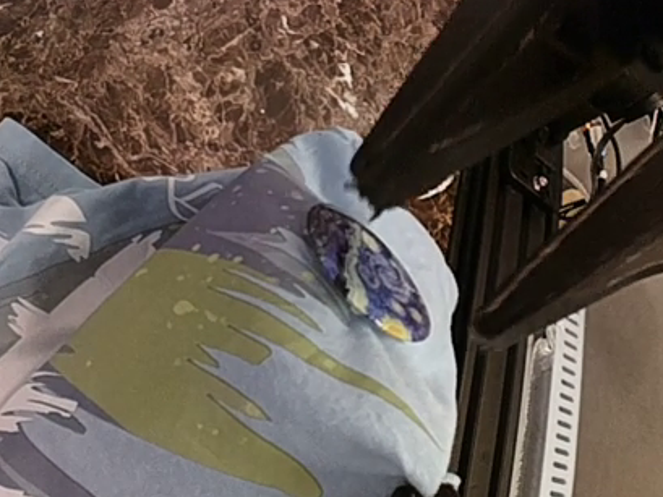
Q1. The brooch at x=368, y=271 is how far from the camera, in centimeters? Roughly is fine.
A1. The brooch at x=368, y=271 is at a depth of 13 centimetres.

Q2. What's the camera depth reading for the metal rail at x=555, y=449, in centimeters? Roughly is fine.
A2. In camera coordinates, the metal rail at x=555, y=449 has a depth of 37 centimetres.

Q3. The brooch at x=368, y=271 length, in centimeters? Roughly is fine.
A3. Physically, the brooch at x=368, y=271 is about 4 centimetres in length.

Q4. The brooch at x=368, y=271 to the metal rail at x=555, y=449, how far, in centimeters? Roughly is fine.
A4. The 3D distance between the brooch at x=368, y=271 and the metal rail at x=555, y=449 comes to 31 centimetres.

